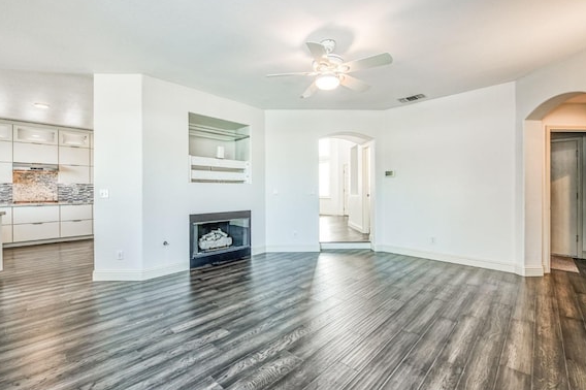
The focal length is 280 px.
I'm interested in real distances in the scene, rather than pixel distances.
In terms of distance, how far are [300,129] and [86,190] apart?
5.64 meters

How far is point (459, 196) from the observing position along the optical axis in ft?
15.8

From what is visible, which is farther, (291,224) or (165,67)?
(291,224)

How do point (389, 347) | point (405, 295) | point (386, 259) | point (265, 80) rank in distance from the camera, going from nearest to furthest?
point (389, 347) < point (405, 295) < point (265, 80) < point (386, 259)

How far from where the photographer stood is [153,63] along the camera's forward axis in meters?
3.45

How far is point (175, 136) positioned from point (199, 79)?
0.93 meters

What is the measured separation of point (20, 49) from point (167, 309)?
333cm

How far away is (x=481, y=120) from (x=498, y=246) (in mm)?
2017

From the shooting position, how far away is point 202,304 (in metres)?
3.05

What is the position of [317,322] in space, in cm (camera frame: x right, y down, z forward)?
(22, 120, 266)

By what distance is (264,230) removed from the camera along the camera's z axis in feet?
18.3

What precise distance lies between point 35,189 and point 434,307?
8.29 metres

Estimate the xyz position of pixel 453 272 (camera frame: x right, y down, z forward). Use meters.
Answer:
(2.41, 1.17, 4.29)

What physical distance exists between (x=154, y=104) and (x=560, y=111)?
613 cm

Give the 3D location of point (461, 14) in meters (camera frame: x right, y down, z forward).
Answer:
(1.51, -1.62, 2.52)

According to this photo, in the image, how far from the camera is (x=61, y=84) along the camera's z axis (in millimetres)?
4098

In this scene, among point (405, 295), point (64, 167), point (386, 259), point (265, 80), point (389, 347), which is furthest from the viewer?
point (64, 167)

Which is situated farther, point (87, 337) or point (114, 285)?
point (114, 285)

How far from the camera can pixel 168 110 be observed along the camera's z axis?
163 inches

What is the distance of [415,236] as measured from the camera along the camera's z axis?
534cm

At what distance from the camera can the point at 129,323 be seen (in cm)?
260

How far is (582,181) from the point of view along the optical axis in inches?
196

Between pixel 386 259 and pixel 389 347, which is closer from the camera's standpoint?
pixel 389 347
